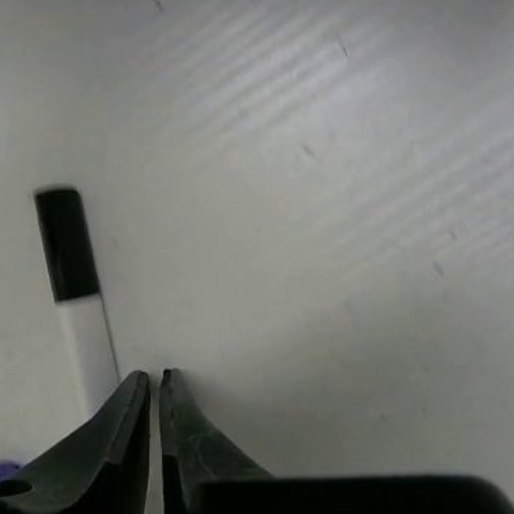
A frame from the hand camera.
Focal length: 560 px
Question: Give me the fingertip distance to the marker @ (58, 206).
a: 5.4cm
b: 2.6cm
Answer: a: 5.4cm

